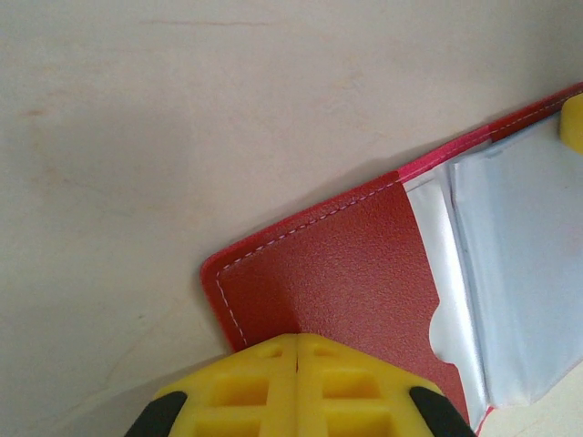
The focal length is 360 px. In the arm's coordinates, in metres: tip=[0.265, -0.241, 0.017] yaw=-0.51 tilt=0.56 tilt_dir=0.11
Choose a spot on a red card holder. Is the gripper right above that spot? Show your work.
Red card holder: pixel (339, 272)
Going straight down, the gripper lands at: (293, 347)
Offset right in the image ~ 0.012 m
Offset up in the image ~ 0.020 m
Image right, in the arm's axes = (cos(yaw), sin(yaw)) = (cos(-0.51), sin(-0.51)) = (0.873, -0.488)
Image up, in the arm's axes = (-sin(yaw), cos(yaw)) = (0.488, 0.873)
Move = offset right * image right + offset up * image up = 0.012 * (0.873, -0.488) + 0.020 * (0.488, 0.873) = (0.020, 0.012) m
New position = tip + move = (0.265, -0.241) + (0.020, 0.012) = (0.285, -0.229) m
Distance to move = sqrt(0.020**2 + 0.012**2) = 0.023 m
Lined up (within 0.02 m)? 0.023 >= 0.02, so no
